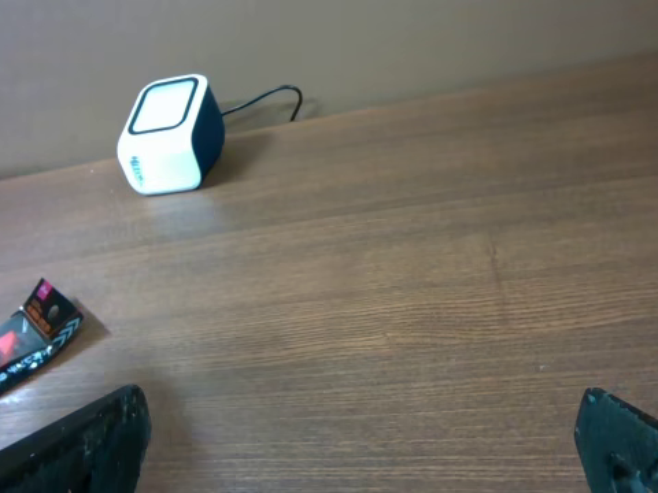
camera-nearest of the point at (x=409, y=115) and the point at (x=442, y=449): the point at (x=442, y=449)
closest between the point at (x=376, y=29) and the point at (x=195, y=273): the point at (x=195, y=273)
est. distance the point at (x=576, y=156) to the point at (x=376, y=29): 28 cm
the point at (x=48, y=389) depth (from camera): 31 cm
